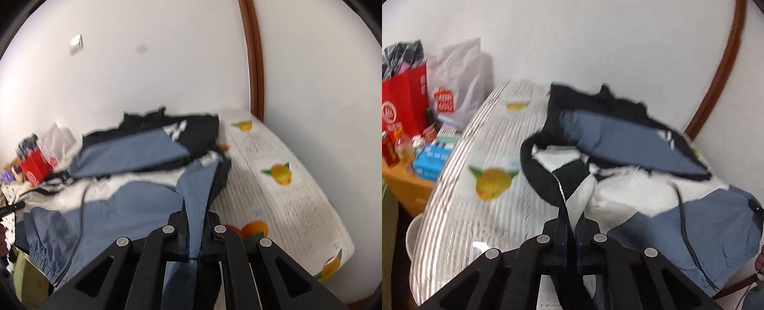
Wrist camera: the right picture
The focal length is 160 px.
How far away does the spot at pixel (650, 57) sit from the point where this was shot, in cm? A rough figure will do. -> The spot at pixel (650, 57) is at a depth of 53 centimetres.
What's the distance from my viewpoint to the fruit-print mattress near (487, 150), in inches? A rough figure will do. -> From where the picture was taken, the fruit-print mattress near (487, 150) is about 10 inches away.
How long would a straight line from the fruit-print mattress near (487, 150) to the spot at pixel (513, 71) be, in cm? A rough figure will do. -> From the fruit-print mattress near (487, 150) to the spot at pixel (513, 71) it is 41 centimetres.
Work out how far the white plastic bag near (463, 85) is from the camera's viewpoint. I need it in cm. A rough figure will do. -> The white plastic bag near (463, 85) has a depth from the camera of 42 centimetres.
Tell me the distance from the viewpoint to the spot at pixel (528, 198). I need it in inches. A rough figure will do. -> Relative to the camera, the spot at pixel (528, 198) sits at a depth of 8 inches.
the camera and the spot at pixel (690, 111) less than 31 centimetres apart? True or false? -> false
